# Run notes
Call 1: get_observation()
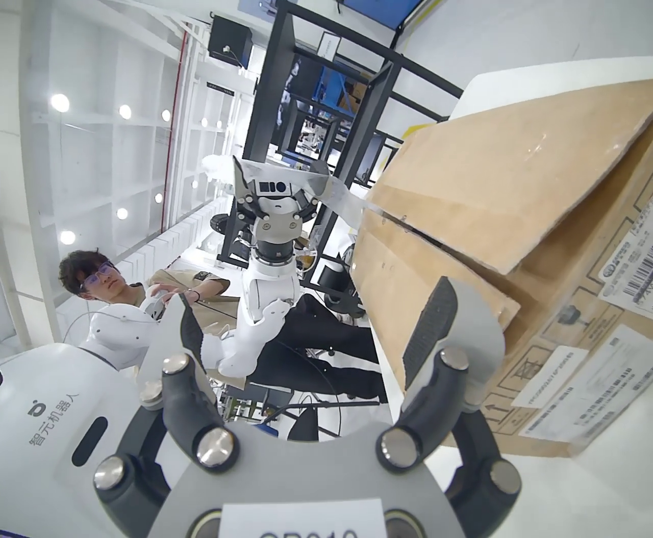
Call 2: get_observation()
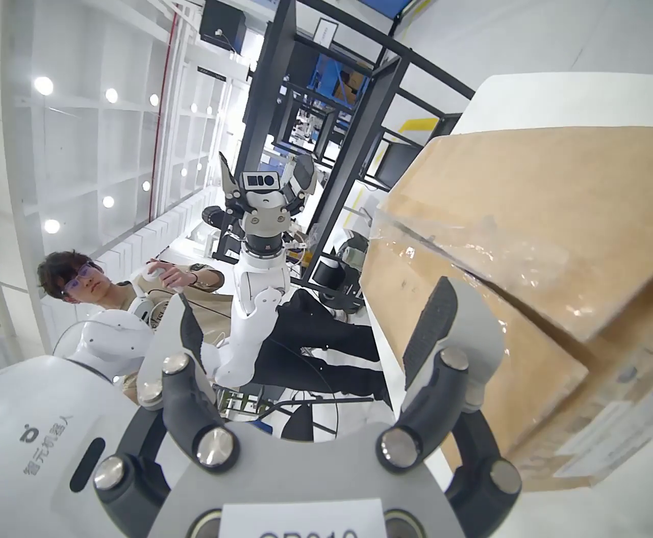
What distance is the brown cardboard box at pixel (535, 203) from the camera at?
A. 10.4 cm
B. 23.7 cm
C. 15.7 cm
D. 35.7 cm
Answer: C
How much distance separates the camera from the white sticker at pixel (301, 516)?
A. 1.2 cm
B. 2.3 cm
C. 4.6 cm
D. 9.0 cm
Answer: C
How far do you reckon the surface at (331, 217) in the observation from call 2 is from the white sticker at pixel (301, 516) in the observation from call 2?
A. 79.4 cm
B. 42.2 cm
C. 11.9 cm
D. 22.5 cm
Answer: A
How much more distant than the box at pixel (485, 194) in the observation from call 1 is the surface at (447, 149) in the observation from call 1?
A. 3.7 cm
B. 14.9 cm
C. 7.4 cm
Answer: C
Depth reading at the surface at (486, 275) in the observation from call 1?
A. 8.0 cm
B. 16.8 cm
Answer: B
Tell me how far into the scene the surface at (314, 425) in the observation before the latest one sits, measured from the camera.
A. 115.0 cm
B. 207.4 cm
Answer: A
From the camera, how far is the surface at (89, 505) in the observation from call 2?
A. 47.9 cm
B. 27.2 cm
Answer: B
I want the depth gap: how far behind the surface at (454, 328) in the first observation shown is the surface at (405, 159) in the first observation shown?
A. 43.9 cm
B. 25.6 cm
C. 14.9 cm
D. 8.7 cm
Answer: B
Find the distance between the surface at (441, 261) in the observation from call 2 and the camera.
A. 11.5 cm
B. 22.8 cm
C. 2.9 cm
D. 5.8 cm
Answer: B
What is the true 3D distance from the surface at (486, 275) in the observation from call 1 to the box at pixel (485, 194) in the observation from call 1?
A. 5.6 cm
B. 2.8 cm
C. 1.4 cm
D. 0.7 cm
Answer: A
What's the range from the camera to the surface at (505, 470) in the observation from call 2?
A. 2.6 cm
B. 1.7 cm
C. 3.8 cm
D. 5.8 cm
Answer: D
